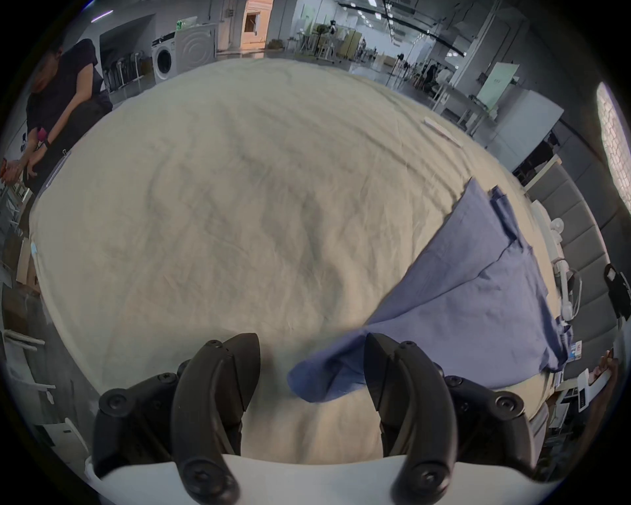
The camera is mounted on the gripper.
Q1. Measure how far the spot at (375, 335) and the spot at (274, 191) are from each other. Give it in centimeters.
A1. 14.3 centimeters

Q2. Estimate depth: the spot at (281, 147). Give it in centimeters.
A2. 19.7 centimeters

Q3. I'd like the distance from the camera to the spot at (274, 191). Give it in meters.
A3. 0.164 meters

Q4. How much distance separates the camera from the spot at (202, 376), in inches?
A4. 2.1 inches

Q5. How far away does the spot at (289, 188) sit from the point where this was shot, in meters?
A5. 0.168 meters

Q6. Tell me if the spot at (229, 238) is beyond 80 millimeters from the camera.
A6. Yep

